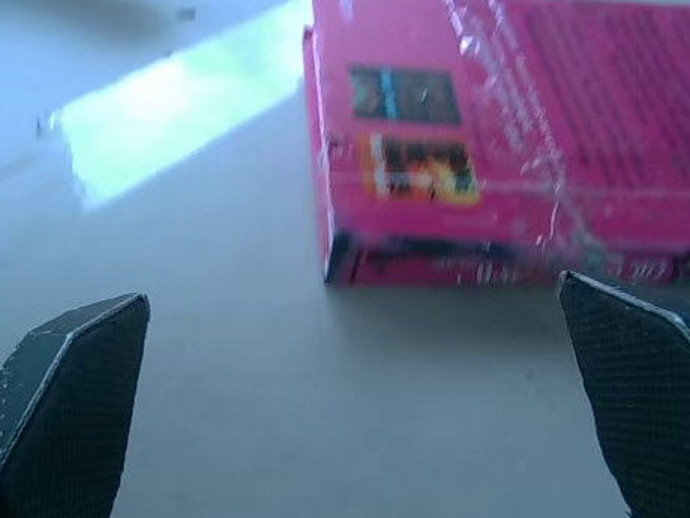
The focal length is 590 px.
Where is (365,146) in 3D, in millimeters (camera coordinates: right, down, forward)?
(6, -34, 183)

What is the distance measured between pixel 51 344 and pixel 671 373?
2.96 inches

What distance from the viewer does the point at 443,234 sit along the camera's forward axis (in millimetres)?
171

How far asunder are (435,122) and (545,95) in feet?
0.148

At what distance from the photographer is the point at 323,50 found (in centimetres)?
20.6

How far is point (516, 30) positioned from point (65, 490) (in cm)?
22.2

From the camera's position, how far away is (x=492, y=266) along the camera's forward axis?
179mm

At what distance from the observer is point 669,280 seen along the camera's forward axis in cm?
19.7

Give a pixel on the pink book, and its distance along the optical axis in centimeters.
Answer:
[540, 140], 19.6 centimeters

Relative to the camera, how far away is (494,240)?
0.172 meters

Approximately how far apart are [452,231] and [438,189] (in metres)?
0.015

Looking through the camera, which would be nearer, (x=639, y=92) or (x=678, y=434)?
(x=678, y=434)

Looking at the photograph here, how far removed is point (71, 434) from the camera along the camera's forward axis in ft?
0.218

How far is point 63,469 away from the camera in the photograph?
2.54 inches

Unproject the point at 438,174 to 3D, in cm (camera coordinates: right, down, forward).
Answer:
(2.8, -2.5, 18.1)

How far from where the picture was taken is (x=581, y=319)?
0.099 metres

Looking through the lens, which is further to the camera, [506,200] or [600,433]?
[506,200]

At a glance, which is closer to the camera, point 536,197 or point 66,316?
point 66,316
